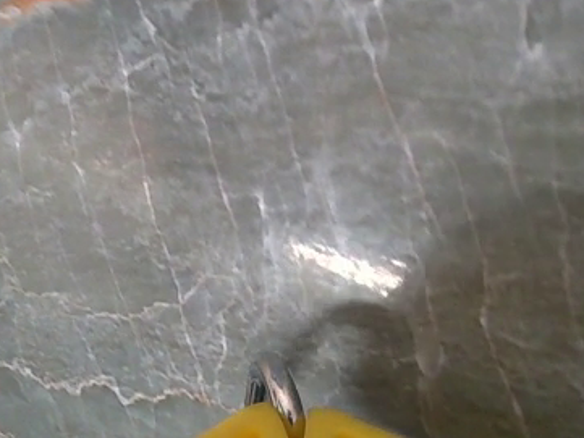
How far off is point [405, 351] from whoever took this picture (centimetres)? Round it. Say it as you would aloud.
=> Ten centimetres
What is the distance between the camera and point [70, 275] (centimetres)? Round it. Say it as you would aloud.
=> Fourteen centimetres
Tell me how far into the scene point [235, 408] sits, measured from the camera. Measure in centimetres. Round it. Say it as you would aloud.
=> Twelve centimetres
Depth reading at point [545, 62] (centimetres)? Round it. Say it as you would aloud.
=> Seven centimetres
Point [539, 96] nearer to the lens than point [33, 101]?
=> Yep
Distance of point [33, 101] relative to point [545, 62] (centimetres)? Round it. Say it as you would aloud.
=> Ten centimetres
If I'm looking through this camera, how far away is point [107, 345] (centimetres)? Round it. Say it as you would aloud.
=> Fourteen centimetres
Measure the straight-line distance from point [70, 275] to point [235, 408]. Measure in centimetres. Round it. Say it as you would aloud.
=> Five centimetres
